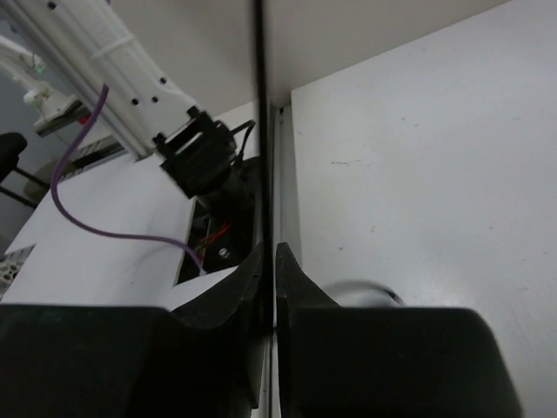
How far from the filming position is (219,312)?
0.074m

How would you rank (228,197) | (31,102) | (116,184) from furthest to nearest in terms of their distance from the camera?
(31,102)
(116,184)
(228,197)

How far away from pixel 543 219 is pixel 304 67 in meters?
0.467

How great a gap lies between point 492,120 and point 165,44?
526 millimetres

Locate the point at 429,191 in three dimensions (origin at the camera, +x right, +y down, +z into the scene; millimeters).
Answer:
(155, -17, 369)

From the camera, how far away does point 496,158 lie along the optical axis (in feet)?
1.188

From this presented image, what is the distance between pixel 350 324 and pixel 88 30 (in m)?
0.380

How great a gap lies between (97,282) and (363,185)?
409 millimetres

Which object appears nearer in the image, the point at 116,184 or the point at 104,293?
the point at 104,293

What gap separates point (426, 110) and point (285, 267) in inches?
16.79

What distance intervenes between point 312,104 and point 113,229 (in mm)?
405

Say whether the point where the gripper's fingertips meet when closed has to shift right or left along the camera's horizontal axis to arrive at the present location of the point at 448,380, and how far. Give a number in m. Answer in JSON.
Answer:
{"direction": "right", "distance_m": 0.020}

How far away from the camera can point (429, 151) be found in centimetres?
40.7

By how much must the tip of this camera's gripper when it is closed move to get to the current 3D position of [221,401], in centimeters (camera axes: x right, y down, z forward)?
(-0.5, 1.3, -9.3)

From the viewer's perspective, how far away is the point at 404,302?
0.300 m

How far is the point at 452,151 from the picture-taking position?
39.3cm

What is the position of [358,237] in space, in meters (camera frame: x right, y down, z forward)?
(0.078, 0.033, 0.368)

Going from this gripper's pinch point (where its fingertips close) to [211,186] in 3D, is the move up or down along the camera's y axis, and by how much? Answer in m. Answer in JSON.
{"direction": "up", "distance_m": 0.043}

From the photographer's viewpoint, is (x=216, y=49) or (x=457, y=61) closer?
(x=457, y=61)

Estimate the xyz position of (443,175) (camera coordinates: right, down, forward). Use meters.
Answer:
(0.174, -0.034, 0.376)

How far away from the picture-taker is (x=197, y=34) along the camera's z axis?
0.582m

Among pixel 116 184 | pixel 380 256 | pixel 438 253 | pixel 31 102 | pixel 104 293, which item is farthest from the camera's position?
pixel 31 102

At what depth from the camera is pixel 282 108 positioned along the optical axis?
0.658 metres

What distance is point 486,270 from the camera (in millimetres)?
289

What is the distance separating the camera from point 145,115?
1.136 ft

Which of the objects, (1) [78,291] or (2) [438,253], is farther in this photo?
(1) [78,291]

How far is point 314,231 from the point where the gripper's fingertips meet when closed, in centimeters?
25.4
